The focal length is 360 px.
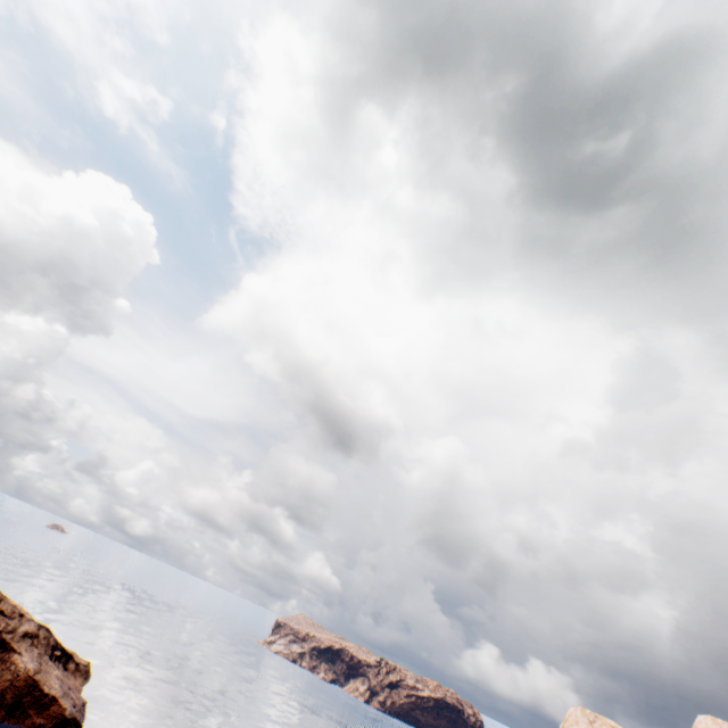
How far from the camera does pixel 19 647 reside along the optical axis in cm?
4588

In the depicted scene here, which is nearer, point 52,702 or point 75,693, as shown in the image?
point 52,702

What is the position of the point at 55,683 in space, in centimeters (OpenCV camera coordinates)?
(-3951, 4081, 4656)

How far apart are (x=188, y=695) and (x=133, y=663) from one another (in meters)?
13.6

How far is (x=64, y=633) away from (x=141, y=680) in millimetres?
20532

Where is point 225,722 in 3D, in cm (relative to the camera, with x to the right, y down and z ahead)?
(-2553, 6630, 6725)

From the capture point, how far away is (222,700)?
7738 centimetres

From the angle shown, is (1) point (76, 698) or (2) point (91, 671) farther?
(2) point (91, 671)

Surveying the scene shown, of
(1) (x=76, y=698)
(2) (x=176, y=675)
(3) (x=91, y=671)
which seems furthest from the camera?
(2) (x=176, y=675)

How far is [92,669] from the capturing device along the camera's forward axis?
64.0m

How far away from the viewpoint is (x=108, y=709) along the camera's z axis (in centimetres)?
5375

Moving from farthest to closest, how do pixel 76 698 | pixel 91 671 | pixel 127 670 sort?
pixel 127 670, pixel 91 671, pixel 76 698

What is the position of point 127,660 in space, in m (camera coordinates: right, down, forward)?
(-48.79, 61.26, 75.25)

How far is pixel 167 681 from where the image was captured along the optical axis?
73625 mm

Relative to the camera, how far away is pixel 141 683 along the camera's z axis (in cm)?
6756

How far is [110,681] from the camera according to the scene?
6250 cm

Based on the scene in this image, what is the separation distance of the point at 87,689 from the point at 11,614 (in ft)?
64.2

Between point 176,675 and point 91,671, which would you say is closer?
point 91,671

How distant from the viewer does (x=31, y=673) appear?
4459 cm

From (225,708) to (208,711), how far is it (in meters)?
6.91

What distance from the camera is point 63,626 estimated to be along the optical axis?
254 ft

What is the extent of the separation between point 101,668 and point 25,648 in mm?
27757

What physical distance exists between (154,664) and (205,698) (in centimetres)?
1478
